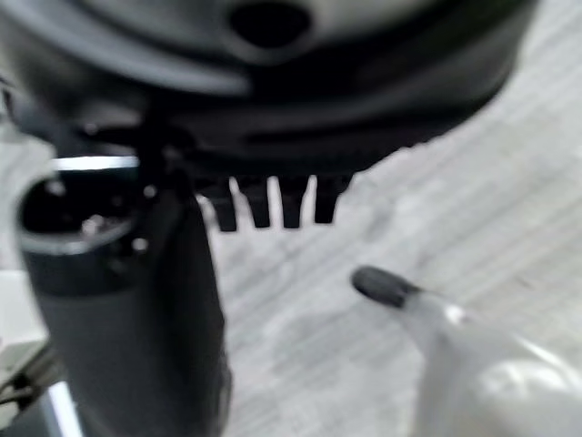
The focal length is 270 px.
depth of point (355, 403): 63.2 centimetres
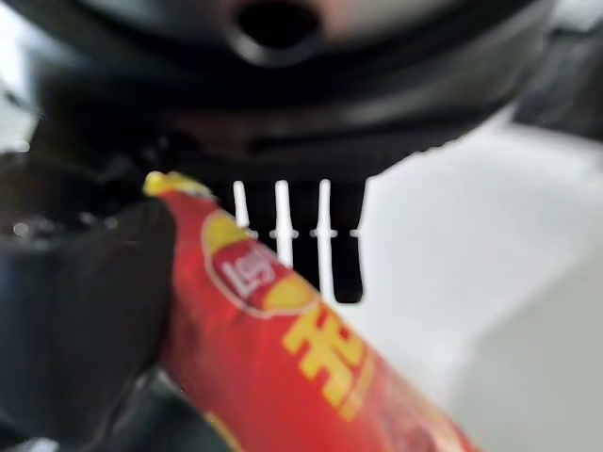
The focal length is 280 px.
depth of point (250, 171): 7.1 centimetres
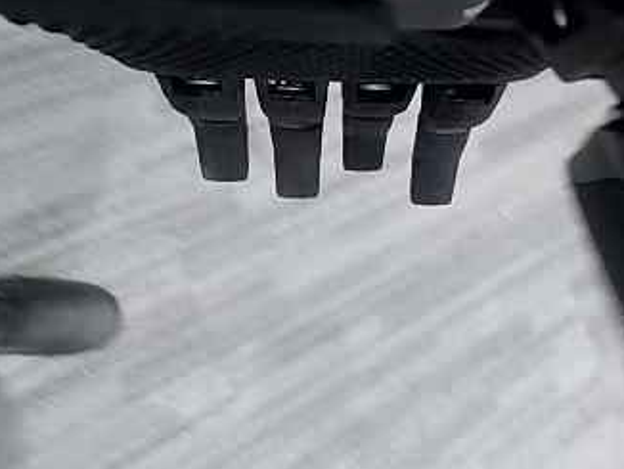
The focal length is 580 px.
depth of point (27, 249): 54.6 centimetres
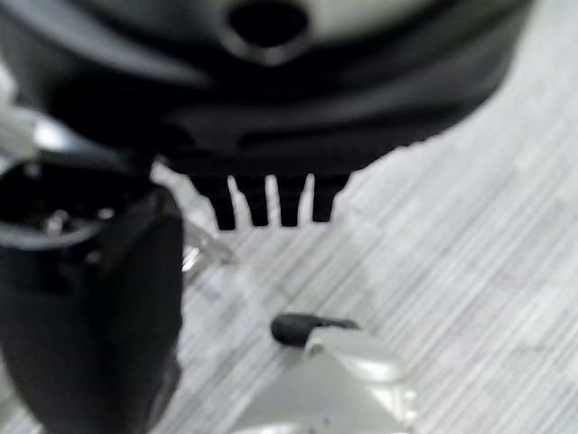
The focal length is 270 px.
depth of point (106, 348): 9.2 centimetres
